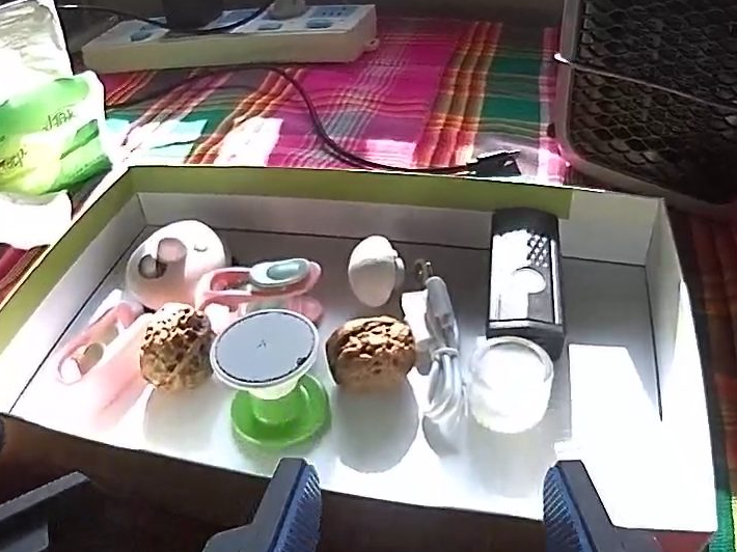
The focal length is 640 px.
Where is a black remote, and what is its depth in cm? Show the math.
Location: (524, 268)
Opposite edges: (489, 284), (561, 284)
Apparent size = 561 - 489 = 72 px
Actual size ≈ 2.6 cm
Distance = focal length * actual size / apparent size = 640 * 2.6 / 72 = 23.1 cm
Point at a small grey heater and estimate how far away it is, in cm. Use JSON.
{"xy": [686, 57], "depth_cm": 24.2}
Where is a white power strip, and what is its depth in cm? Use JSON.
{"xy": [328, 33], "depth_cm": 43.5}
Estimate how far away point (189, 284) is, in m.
0.24
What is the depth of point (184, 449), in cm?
20.0
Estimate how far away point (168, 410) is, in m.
0.21
